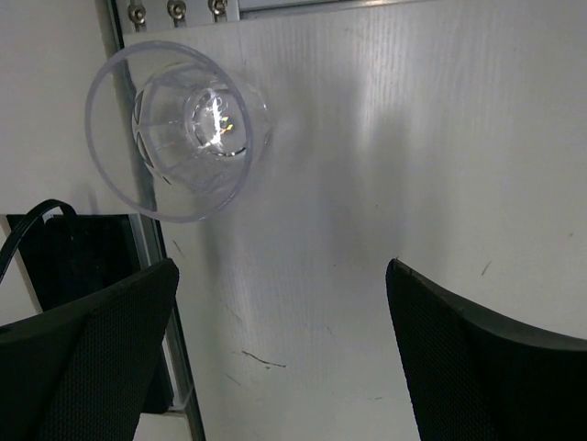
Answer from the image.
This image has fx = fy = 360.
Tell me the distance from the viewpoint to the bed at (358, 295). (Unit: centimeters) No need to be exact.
Not in the image
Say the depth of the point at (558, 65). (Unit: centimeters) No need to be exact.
21
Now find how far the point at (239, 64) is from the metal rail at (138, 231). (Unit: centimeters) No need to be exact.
15
